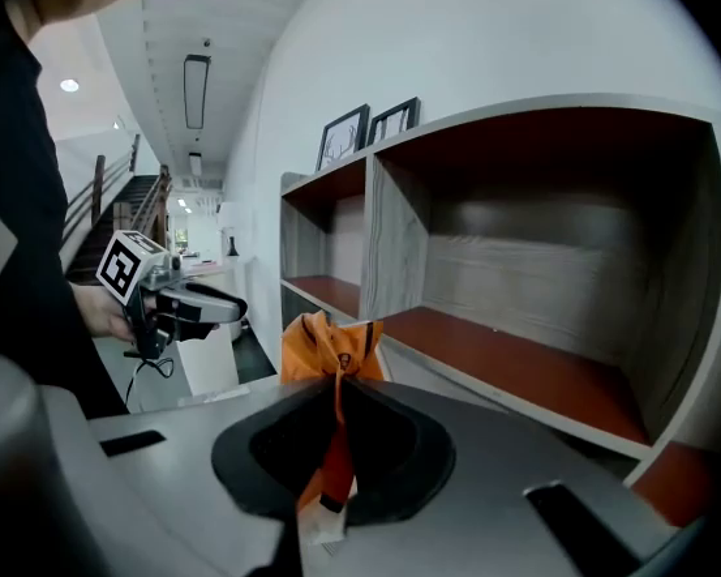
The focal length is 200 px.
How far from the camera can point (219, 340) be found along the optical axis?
2.903ft

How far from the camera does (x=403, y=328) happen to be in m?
0.241

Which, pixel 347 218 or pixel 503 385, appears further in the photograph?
pixel 347 218

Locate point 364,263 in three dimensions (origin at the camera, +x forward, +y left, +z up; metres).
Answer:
(0.234, -0.005, 0.030)

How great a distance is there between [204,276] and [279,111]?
90.4 cm

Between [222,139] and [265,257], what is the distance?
3066mm

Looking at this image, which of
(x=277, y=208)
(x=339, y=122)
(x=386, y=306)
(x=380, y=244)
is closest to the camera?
(x=380, y=244)

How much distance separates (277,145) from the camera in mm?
780

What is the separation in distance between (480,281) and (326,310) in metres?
0.233

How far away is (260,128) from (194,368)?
5.208ft

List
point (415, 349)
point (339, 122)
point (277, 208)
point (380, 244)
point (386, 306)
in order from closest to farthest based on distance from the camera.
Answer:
1. point (415, 349)
2. point (380, 244)
3. point (386, 306)
4. point (339, 122)
5. point (277, 208)

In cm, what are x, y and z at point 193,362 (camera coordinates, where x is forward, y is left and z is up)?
(79.1, 86.3, -39.9)

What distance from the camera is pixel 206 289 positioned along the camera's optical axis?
24.4 cm

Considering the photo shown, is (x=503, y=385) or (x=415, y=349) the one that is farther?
(x=415, y=349)

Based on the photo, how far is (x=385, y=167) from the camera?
0.214 metres

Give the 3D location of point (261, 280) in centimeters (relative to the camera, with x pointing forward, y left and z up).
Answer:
(115.2, 62.6, 5.2)

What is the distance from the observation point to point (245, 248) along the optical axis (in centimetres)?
140.9

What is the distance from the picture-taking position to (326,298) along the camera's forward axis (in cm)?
34.2

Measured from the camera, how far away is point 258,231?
1108mm

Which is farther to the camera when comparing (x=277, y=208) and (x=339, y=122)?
(x=277, y=208)

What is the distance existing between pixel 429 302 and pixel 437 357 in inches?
5.98

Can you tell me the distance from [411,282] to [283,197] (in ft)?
1.173

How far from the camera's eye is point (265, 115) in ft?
3.093
